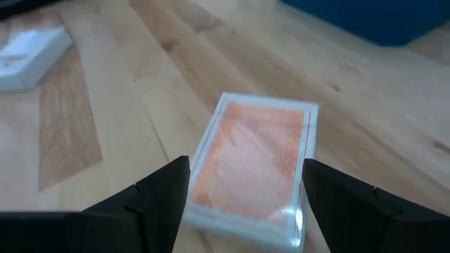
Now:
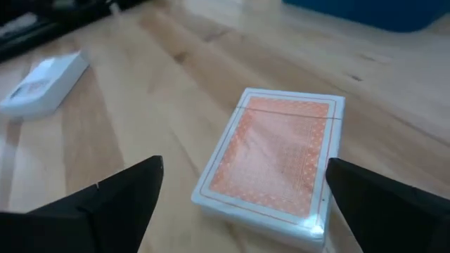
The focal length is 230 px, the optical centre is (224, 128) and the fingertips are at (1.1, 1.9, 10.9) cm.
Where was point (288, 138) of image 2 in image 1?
[266, 145]
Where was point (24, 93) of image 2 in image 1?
[1, 66]
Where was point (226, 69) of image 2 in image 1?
[214, 65]
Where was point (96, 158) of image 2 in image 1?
[73, 143]
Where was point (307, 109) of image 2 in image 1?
[284, 115]
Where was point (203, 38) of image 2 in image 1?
[194, 28]
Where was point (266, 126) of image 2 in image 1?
[245, 131]
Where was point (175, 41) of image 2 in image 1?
[165, 27]
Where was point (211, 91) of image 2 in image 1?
[196, 86]
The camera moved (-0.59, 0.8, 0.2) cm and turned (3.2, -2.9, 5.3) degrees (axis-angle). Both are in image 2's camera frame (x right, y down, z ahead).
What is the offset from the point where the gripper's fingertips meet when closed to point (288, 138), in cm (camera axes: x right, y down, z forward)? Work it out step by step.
Same point in image 1: (266, 145)
Lens distortion: small
Without the rotation = (266, 145) rotated by (-3.2, 2.9, -5.3) degrees = (280, 154)
Shift in y = 154 - 138 = 16 px
Pixels from centre = 154 - 128 = 26 px
Depth = (focal length * move down - pixels from centre * move ahead) / shift = (230 * 0.8 - 26 * 0.2) / 16 = (184 - 5.2) / 16 = 178.8 / 16 = 11.2 cm
Right of the camera = (x - centre x) * depth / focal length = (288 - 224) * 11.2 / 230 = 3.1 cm
Down from the camera = (y - centre y) * depth / focal length = (138 - 128) * 11.2 / 230 = 0.5 cm
From the fingertips = (right, down, depth) - fingertips = (3.1, 0.5, 11.2) - (1.1, 1.9, 10.9) = (2.0, -1.4, 0.3) cm
Between the fingers? maybe
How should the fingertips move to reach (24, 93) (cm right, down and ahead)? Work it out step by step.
Same point in image 1: (1, 66)
Lens distortion: small
Without the rotation = (1, 66) rotated by (-3.2, 2.9, -5.3) degrees = (21, 101)
Shift in y = 101 - 93 = 8 px, too small to triangulate
Estimated depth: about 23.0 cm
Right of the camera: about -20.4 cm
Down from the camera: about -3.5 cm
From the fingertips = (right, down, depth) - fingertips = (-20.4, -3.5, 23.0) - (1.1, 1.9, 10.9) = (-21.5, -5.4, 12.1) cm
Between the fingers? no
